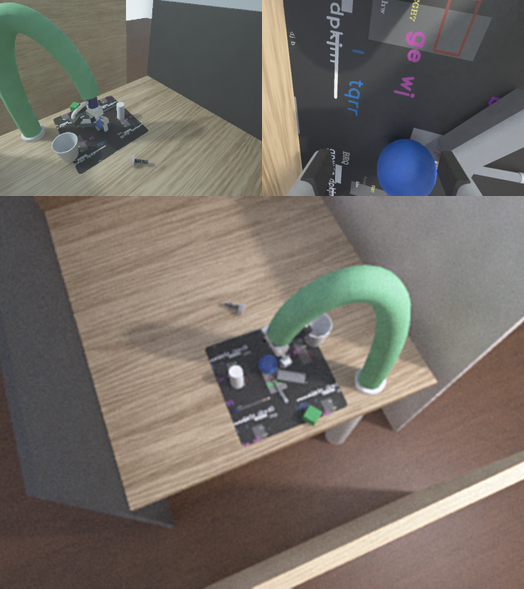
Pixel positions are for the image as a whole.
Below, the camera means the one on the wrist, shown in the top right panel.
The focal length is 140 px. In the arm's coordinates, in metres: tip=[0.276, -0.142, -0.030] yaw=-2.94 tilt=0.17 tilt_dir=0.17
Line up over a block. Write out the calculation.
Block: at (492, 131)
Going straight down, the gripper lands at: (394, 125)
Offset right in the image ≈ 0.079 m
Offset up in the image ≈ 0.020 m, ignoring height (the point only appears below the landing spot because of the viewpoint)
Image right, in the arm's axes = (cos(yaw), sin(yaw)) = (cos(-2.94), sin(-2.94)) = (-0.980, -0.200)
Image up, in the arm's axes = (-sin(yaw), cos(yaw)) = (0.200, -0.980)
Move = offset right × image right + offset up × image up = 0.079 × (-0.980, -0.200) + 0.020 × (0.200, -0.980) = (-0.073, -0.035) m
New position = tip + move = (0.276, -0.142) + (-0.073, -0.035) = (0.203, -0.177) m
Distance to move = √((-0.073)² + (-0.035)²) = 0.081 m
Lined up before moving (within 0.02 m)? 0.081 ≥ 0.02, so no
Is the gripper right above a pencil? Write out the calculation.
Pencil: at (501, 174)
Going straight down, the gripper lands at: (394, 125)
Offset right in the image ≈ 0.113 m
Offset up in the image ≈ -0.038 m
Image right, in the arm's axes = (cos(yaw), sin(yaw)) = (cos(-2.94), sin(-2.94)) = (-0.980, -0.200)
Image up, in the arm's axes = (-sin(yaw), cos(yaw)) = (0.200, -0.980)
Move = offset right × image right + offset up × image up = 0.113 × (-0.980, -0.200) + (-0.038) × (0.200, -0.980) = (-0.118, 0.015) m
New position = tip + move = (0.276, -0.142) + (-0.118, 0.015) = (0.158, -0.127) m
Distance to move = √((-0.118)² + 0.015²) = 0.119 m
Lined up (within 0.02 m)? 0.119 ≥ 0.02, so no
